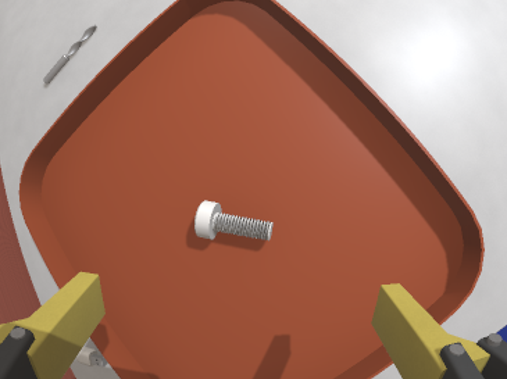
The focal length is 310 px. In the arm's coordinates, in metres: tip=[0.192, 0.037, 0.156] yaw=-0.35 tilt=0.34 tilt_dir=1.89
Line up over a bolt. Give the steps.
Bolt: at (231, 224)
Going straight down, the gripper lands at: (270, 262)
Offset right in the image ≈ -0.022 m
Offset up in the image ≈ 0.025 m
Image right, in the arm's axes = (cos(yaw), sin(yaw)) = (cos(-0.35), sin(-0.35)) = (0.939, -0.343)
Image up, in the arm's axes = (-sin(yaw), cos(yaw)) = (0.343, 0.939)
Move = offset right · image right + offset up · image up = -0.022 · (0.939, -0.343) + 0.025 · (0.343, 0.939) = (-0.012, 0.031) m
Target = tip + move = (0.192, 0.037) + (-0.012, 0.031) = (0.180, 0.068) m
Distance to move = √((-0.012)² + 0.031²) = 0.033 m
Lined up already (within 0.02 m)? 0.033 ≥ 0.02, so no
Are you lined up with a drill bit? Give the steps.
Drill bit: at (67, 57)
Going straight down, the gripper lands at: (270, 262)
Offset right in the image ≈ -0.189 m
Offset up in the image ≈ 0.158 m
Image right, in the arm's axes = (cos(yaw), sin(yaw)) = (cos(-0.35), sin(-0.35)) = (0.939, -0.343)
Image up, in the arm's axes = (-sin(yaw), cos(yaw)) = (0.343, 0.939)
Move = offset right · image right + offset up · image up = -0.189 · (0.939, -0.343) + 0.158 · (0.343, 0.939) = (-0.123, 0.213) m
Target = tip + move = (0.192, 0.037) + (-0.123, 0.213) = (0.069, 0.250) m
Distance to move = √((-0.123)² + 0.213²) = 0.246 m
Lined up (within 0.02 m)? 0.246 ≥ 0.02, so no
